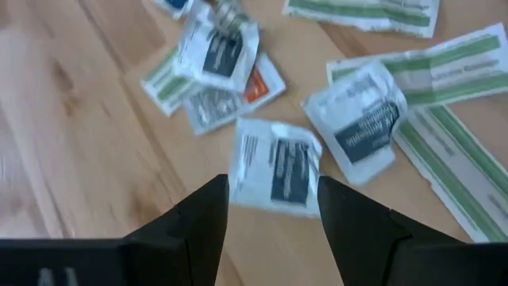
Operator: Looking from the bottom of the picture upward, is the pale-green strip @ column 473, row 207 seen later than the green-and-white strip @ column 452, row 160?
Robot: no
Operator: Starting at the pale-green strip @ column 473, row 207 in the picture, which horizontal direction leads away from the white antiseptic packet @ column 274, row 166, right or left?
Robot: right
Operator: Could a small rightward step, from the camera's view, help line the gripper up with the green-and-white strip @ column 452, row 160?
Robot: yes
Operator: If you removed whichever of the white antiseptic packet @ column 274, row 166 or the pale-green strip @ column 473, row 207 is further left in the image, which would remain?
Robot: the pale-green strip
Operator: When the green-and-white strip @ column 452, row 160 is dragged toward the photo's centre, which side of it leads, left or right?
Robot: left
